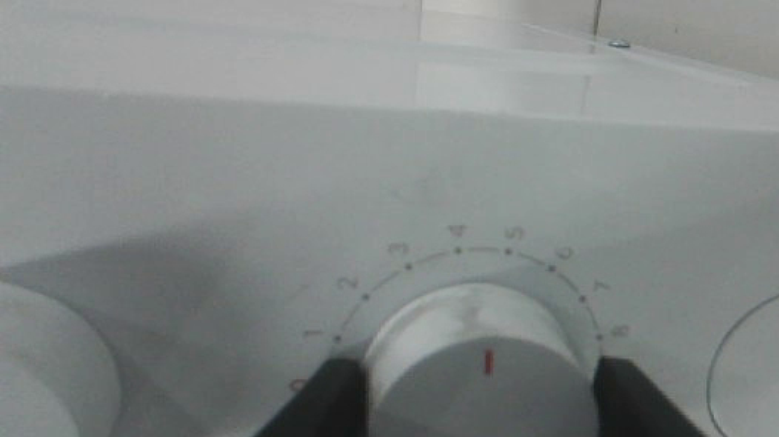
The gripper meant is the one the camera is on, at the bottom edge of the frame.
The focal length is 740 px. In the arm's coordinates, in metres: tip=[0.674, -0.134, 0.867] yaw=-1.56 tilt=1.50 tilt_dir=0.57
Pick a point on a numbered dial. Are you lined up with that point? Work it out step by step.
Numbered dial: at (477, 419)
Going straight down, the gripper lands at: (475, 414)
Offset right in the picture ≈ 0.011 m
Offset up in the picture ≈ -0.005 m
Picture right, in the arm's axes = (cos(yaw), sin(yaw)) = (cos(-1.56), sin(-1.56)) = (0.011, -1.000)
Picture up, in the arm's axes = (-sin(yaw), cos(yaw)) = (1.000, 0.011)
Move = offset right * picture right + offset up * picture up = 0.011 * (0.011, -1.000) + (-0.005) * (1.000, 0.011) = (-0.005, -0.011) m
Goal = tip + move = (0.674, -0.134) + (-0.005, -0.011) = (0.669, -0.145) m
Distance to move = sqrt((-0.005)^2 + (-0.011)^2) = 0.012 m
Lined up (within 0.02 m)? 0.012 < 0.02, so yes
